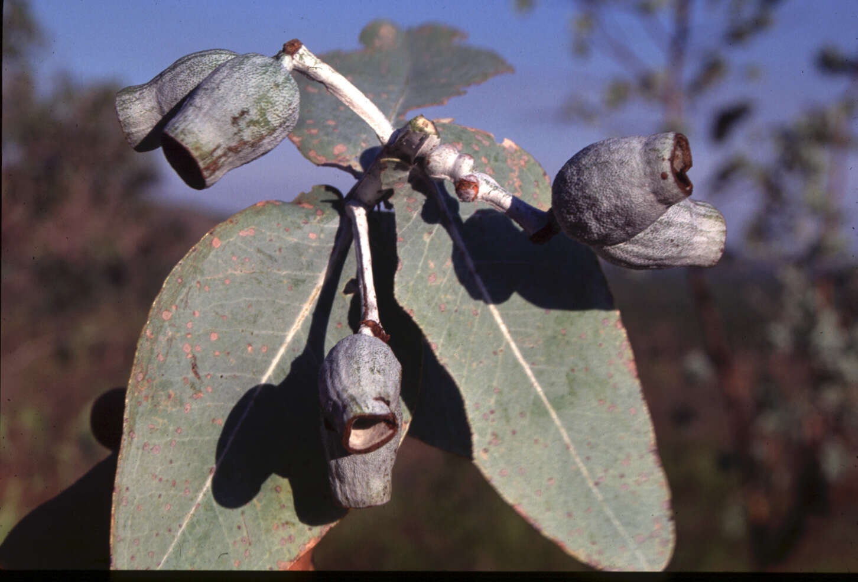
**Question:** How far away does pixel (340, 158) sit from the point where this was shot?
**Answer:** 225mm.

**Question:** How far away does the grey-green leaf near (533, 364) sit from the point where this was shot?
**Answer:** 207mm.

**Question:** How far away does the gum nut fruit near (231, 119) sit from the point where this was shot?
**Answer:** 167mm.

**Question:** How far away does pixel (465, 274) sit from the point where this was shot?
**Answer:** 205mm.

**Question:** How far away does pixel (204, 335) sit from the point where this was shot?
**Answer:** 199mm.

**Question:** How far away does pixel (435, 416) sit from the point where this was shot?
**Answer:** 237mm.

